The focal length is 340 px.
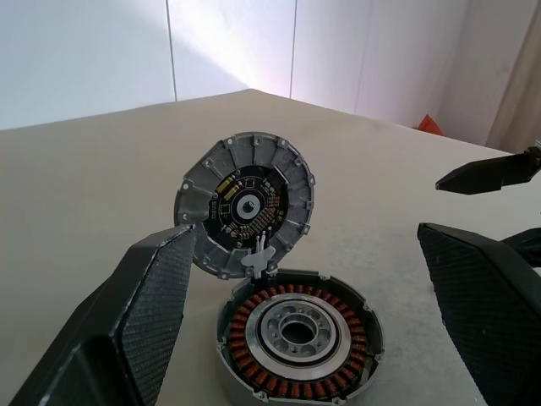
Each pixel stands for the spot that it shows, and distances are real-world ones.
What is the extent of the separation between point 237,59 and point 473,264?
0.815 m

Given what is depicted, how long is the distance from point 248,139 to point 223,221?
45 millimetres

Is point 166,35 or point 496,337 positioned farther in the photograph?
point 166,35

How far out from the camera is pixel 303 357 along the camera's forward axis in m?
0.167

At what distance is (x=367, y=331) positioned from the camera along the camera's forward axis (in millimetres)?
186

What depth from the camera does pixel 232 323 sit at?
0.604ft

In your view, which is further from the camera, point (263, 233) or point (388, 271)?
point (388, 271)

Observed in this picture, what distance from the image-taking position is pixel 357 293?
19.7cm

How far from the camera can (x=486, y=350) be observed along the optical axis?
7.2cm

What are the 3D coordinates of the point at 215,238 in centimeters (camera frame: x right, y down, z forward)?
(-3.1, 1.8, 17.6)

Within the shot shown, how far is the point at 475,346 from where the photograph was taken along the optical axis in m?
0.076

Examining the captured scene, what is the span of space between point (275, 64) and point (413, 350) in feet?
2.602

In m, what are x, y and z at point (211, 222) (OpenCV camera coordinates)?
(-0.032, 0.009, 0.171)

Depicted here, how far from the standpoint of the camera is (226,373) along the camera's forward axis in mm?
164

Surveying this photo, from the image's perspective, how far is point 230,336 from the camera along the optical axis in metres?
0.178

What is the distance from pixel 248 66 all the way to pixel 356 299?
74.4 centimetres

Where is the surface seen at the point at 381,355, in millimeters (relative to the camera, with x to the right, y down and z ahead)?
(54, 76, 166)

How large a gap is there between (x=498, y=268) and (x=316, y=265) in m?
0.209

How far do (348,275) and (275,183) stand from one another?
0.129 metres

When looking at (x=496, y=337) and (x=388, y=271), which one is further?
(x=388, y=271)

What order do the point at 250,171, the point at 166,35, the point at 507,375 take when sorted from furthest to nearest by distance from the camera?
the point at 166,35
the point at 250,171
the point at 507,375

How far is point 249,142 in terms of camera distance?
0.157m

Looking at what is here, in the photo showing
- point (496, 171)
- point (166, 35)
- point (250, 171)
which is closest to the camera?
point (250, 171)
